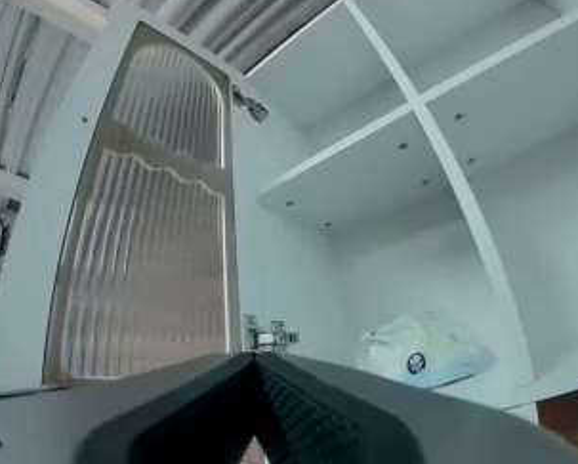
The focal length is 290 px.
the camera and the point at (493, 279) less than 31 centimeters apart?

yes

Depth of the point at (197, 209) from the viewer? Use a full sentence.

The point at (197, 209) lies at roughly 36.3 centimeters from the camera.

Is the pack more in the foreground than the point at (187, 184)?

yes

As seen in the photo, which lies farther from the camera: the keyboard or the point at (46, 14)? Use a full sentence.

I can't answer that: there isn't a keyboard in the photo.

